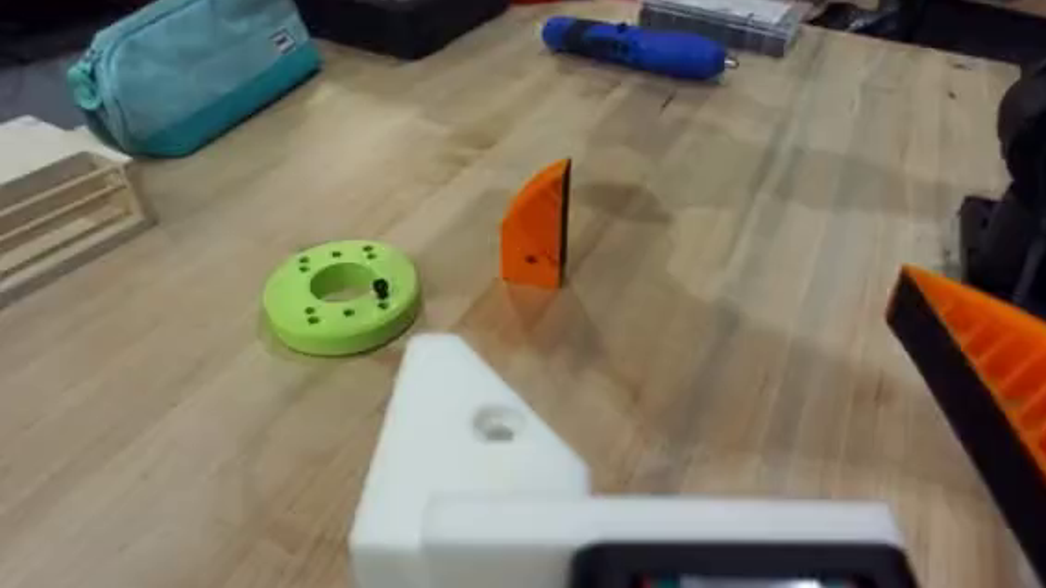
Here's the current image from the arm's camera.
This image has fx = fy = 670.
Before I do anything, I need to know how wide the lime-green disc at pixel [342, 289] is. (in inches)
about 3.4in

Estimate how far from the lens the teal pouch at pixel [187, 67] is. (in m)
about 0.540m

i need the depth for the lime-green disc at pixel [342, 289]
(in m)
about 0.420m

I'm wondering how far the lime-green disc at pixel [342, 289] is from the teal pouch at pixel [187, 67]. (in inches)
about 10.6in

